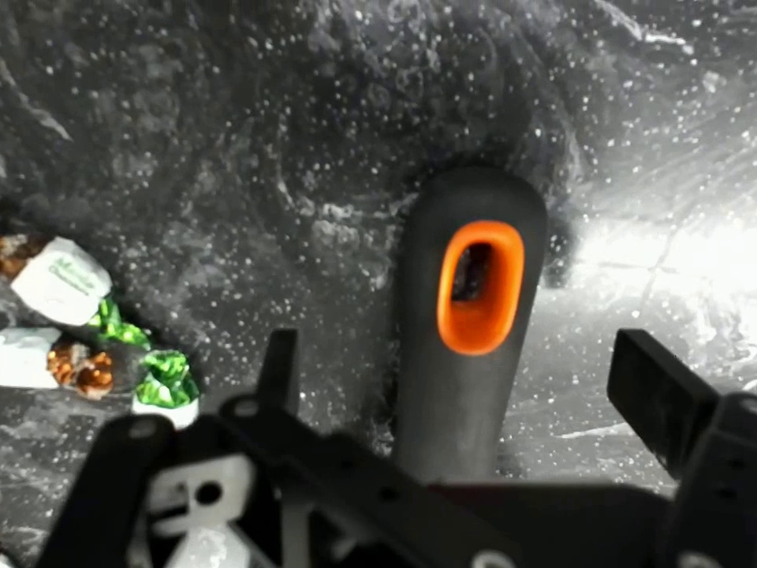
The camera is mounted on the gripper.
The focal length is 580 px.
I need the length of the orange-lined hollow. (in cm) 3.6 cm.
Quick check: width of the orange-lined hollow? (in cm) Probably around 2.1 cm.
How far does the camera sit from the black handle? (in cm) 15.7 cm, roughly.
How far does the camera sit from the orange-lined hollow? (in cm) The camera is 15.7 cm from the orange-lined hollow.
